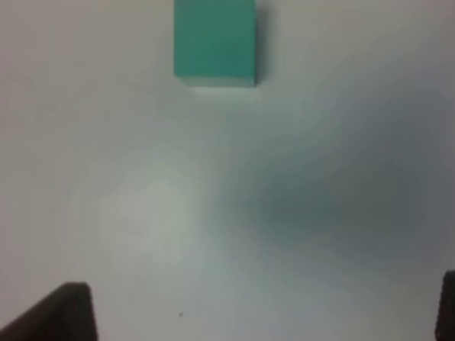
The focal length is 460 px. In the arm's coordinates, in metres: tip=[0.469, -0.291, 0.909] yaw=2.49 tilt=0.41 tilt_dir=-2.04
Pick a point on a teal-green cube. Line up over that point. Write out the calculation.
Teal-green cube: pixel (214, 30)
Spot straight below the gripper: (262, 237)
Offset right in the picture ≈ -0.023 m
Offset up in the picture ≈ 0.106 m
Picture right, in the arm's axes = (cos(yaw), sin(yaw)) = (cos(2.49), sin(2.49)) = (-0.795, 0.606)
Picture up, in the arm's axes = (-sin(yaw), cos(yaw)) = (-0.606, -0.795)
Move = offset right × picture right + offset up × picture up = -0.023 × (-0.795, 0.606) + 0.106 × (-0.606, -0.795) = (-0.046, -0.098) m
New position = tip + move = (0.469, -0.291) + (-0.046, -0.098) = (0.423, -0.389) m
Length of the move = √((-0.046)² + (-0.098)²) = 0.108 m
Lined up before the move (within 0.02 m)? 0.108 ≥ 0.02, so no
